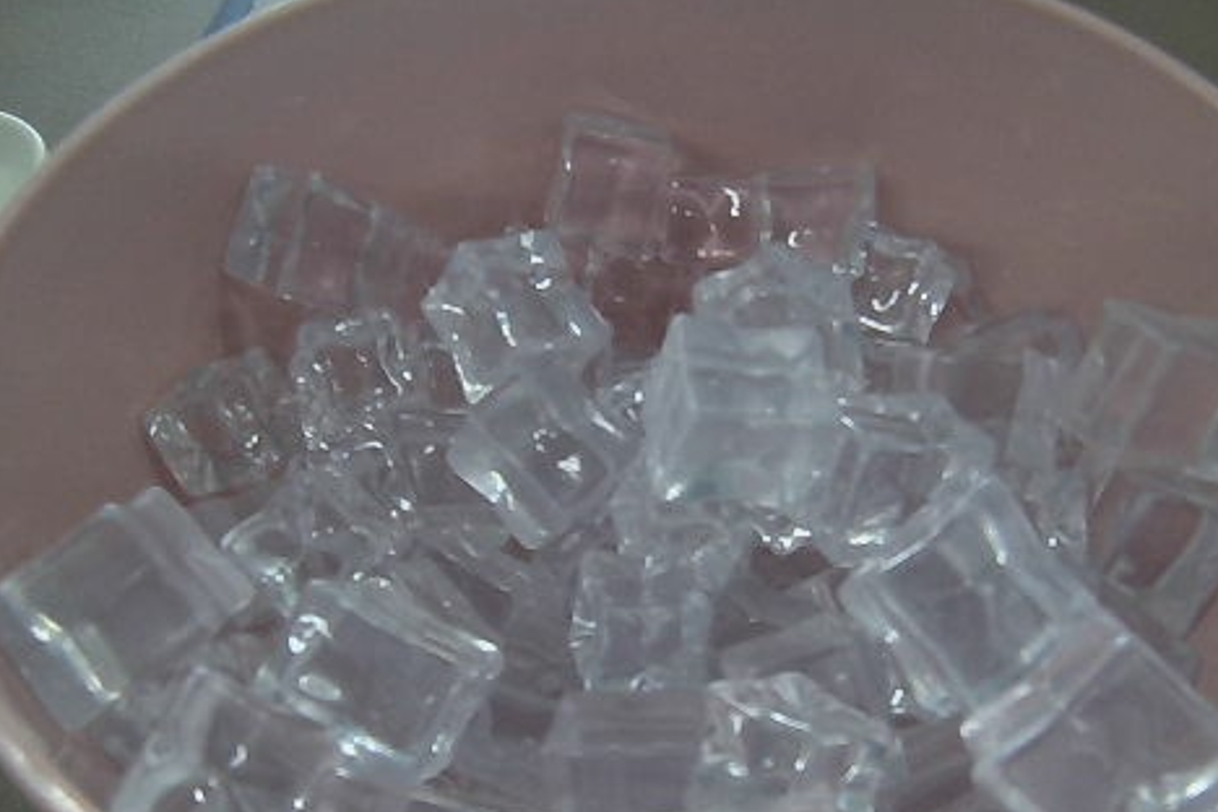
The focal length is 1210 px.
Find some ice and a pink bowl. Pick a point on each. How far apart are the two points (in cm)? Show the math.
Ice: at (134, 592), depth ≈ 15.0 cm
Pink bowl: at (1037, 136), depth ≈ 20.8 cm
Gap across the image ≈ 15.1 cm
Depth gap = 20.8 - 15.0 = 5.8 cm
Distance = sqrt(gap across the image^2 + depth gap^2) = sqrt(15.1^2 + 5.8^2) = 16.2 cm
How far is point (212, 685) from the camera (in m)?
0.136
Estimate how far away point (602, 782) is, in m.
0.166
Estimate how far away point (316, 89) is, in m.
0.213
